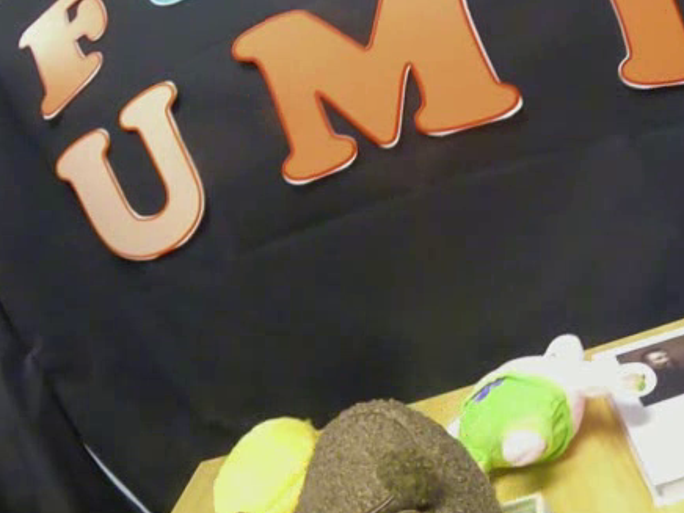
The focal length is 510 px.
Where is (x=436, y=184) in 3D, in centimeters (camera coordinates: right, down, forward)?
(13.0, -12.1, 72.5)

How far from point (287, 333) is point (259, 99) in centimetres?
42.4

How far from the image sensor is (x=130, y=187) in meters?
0.83

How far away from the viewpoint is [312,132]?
2.436ft

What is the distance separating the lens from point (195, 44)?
0.74 metres

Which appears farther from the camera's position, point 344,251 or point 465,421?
point 344,251

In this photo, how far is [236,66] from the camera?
0.74 m

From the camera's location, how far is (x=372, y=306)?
78.8cm

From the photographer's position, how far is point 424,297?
2.516ft

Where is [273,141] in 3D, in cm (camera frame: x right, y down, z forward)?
(-10.8, -19.8, 75.7)

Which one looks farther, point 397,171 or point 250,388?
point 250,388

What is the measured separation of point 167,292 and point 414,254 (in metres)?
0.43

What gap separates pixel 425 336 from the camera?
30.75 inches

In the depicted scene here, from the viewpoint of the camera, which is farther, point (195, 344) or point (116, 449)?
point (116, 449)

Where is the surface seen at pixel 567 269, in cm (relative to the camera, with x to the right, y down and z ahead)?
(32.9, 1.3, 71.1)

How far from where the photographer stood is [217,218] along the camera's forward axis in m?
0.81

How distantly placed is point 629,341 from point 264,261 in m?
0.56

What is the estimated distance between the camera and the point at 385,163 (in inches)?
28.83

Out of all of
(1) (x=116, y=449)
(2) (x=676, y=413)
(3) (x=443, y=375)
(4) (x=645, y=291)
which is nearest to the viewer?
(2) (x=676, y=413)

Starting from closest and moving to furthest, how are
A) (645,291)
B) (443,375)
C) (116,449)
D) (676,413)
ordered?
(676,413), (645,291), (443,375), (116,449)

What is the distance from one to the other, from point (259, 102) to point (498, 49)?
348 mm

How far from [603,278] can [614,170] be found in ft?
0.63

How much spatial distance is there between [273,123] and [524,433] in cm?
59.9
